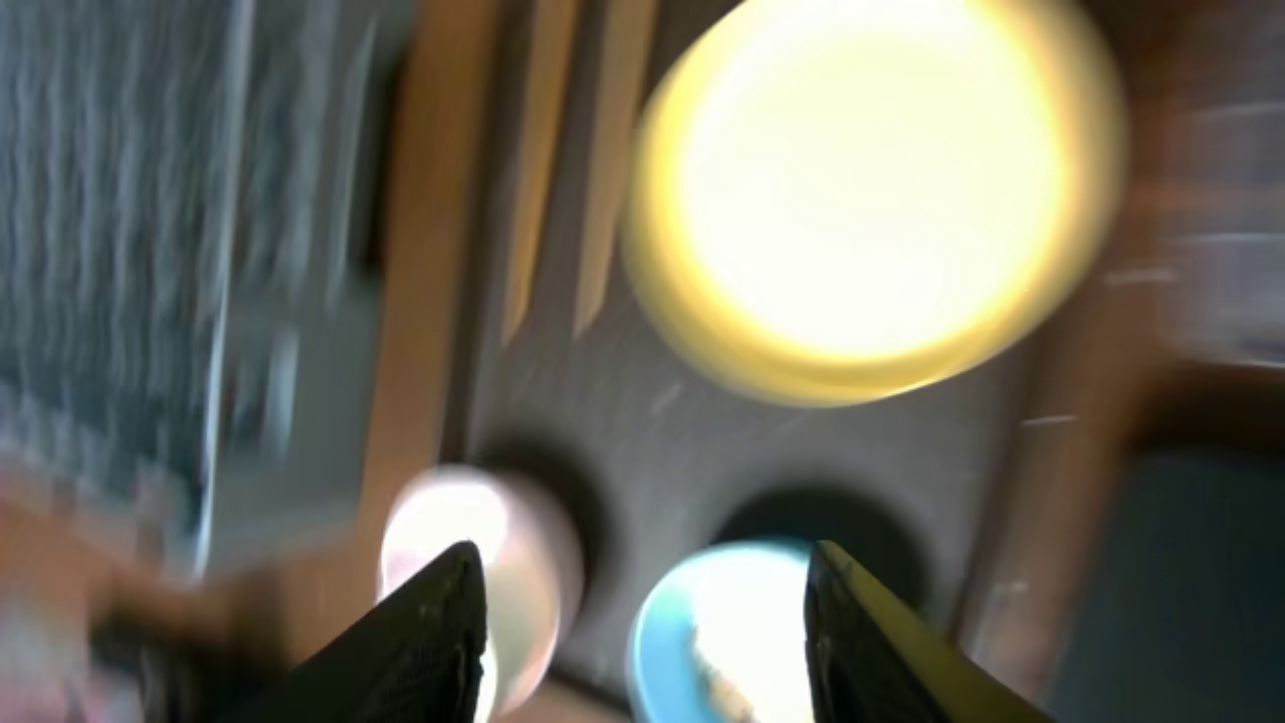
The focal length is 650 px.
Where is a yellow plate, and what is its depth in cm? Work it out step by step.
Position in the image: (876, 189)
Opposite edges: (629, 202), (1113, 202)
Span in the image = 1113 - 629 = 484 px
Real span ≈ 20.7 cm
Distance from the camera = focal length * real span / span in the image = 650 * 20.7 / 484 = 27.8 cm
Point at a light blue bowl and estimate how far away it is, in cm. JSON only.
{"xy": [667, 685], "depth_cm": 31.3}
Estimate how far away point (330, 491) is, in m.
0.417
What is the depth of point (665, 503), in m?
0.340
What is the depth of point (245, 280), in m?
0.339
